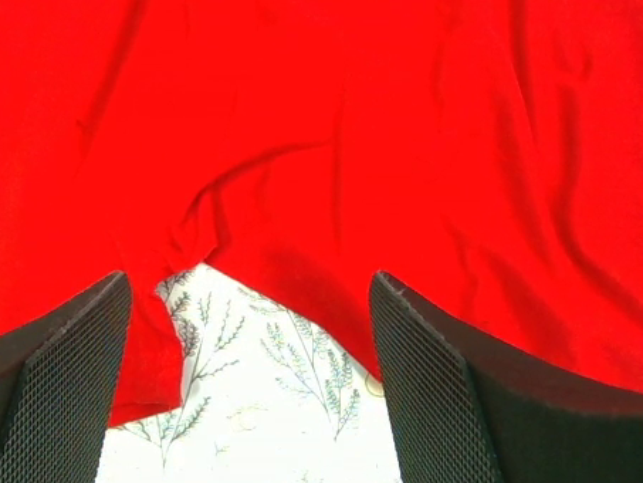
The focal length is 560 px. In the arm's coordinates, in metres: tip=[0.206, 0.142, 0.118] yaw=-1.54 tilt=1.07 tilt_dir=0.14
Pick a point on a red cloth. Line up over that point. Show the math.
Red cloth: pixel (304, 80)
Spot straight below the gripper: (296, 298)
Offset right in the image ≈ 0.005 m
Offset up in the image ≈ 0.101 m
Image right, in the arm's axes = (cos(yaw), sin(yaw)) = (cos(-1.54), sin(-1.54)) = (0.031, -1.000)
Image up, in the arm's axes = (-sin(yaw), cos(yaw)) = (1.000, 0.031)
Move = offset right × image right + offset up × image up = 0.005 × (0.031, -1.000) + 0.101 × (1.000, 0.031) = (0.101, -0.002) m
Goal = tip + move = (0.206, 0.142) + (0.101, -0.002) = (0.307, 0.140) m
Distance to move = √(0.101² + (-0.002)²) = 0.101 m
Lined up to begin with (within 0.02 m)? 0.101 ≥ 0.02, so no
